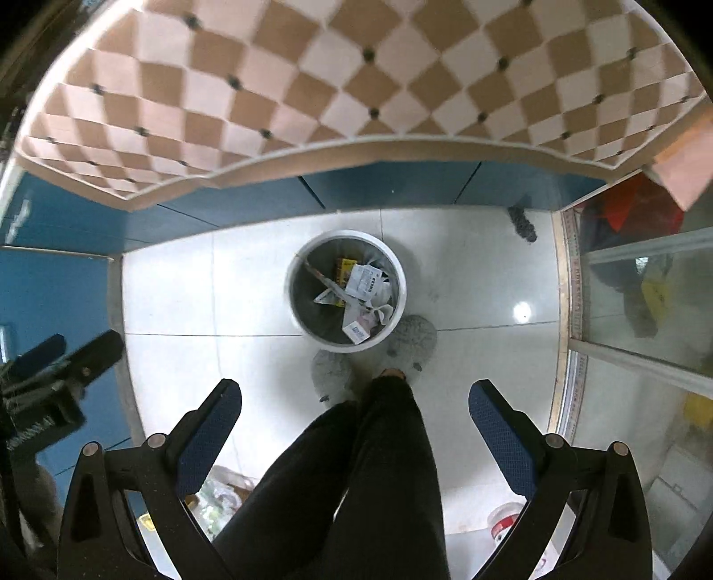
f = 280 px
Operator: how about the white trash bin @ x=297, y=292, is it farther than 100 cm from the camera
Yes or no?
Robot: no
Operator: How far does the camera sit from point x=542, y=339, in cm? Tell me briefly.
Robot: The distance from the camera to point x=542, y=339 is 75.0 cm.
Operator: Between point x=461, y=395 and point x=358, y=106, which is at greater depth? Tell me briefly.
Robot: Of point x=461, y=395 and point x=358, y=106, the one with the larger depth is point x=461, y=395.
